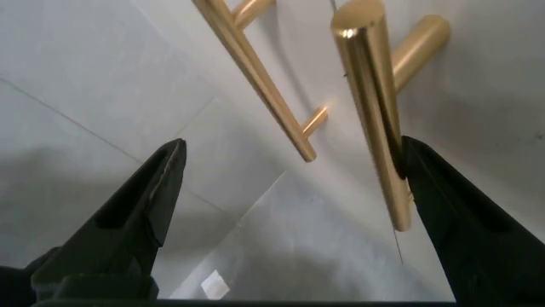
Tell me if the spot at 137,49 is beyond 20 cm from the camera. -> yep
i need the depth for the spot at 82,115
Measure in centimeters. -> 46.1 cm
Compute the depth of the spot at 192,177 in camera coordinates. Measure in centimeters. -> 67.2 cm
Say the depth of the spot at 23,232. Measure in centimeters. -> 52.7 cm
